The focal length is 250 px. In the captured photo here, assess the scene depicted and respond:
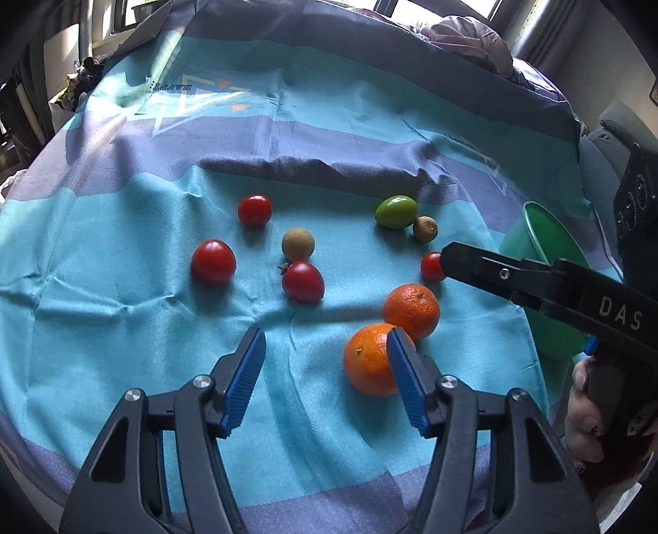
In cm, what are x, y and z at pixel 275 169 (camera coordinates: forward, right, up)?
(21.0, -4.9, 9.0)

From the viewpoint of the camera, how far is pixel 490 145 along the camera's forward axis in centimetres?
50.0

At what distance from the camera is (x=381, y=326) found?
0.147 m

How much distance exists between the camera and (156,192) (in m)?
0.158

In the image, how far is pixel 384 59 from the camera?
400 mm

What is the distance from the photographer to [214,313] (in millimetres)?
156

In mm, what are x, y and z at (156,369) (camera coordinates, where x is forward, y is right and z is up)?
(103, -92, -53)

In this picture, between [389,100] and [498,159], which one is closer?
[389,100]

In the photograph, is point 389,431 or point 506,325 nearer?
point 389,431

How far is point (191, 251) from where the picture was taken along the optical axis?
157 mm

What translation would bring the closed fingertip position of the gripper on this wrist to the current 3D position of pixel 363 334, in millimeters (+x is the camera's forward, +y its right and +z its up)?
(13, 20, -4)

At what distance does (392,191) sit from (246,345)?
217 millimetres

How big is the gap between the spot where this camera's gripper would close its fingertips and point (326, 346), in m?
0.032

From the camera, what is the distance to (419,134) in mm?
365

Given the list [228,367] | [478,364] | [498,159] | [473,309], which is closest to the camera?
[228,367]

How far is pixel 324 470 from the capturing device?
10.2 centimetres

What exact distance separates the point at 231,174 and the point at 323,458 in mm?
222

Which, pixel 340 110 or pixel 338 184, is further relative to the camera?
pixel 340 110

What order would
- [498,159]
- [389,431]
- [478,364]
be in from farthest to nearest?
[498,159], [478,364], [389,431]

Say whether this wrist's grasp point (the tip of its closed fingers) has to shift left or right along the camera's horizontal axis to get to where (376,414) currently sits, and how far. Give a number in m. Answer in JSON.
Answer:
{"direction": "right", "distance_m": 0.031}

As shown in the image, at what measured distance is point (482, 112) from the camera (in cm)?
47.5

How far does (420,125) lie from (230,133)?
1.222ft

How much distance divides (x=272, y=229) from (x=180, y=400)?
0.165 metres

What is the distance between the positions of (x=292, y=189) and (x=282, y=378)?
6.31 inches

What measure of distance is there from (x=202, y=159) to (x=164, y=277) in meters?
0.120

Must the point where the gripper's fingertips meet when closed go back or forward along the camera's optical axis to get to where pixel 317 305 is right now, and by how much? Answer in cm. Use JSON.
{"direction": "forward", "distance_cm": 4.6}

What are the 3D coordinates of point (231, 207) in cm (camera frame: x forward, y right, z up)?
(20.0, -8.4, 5.3)
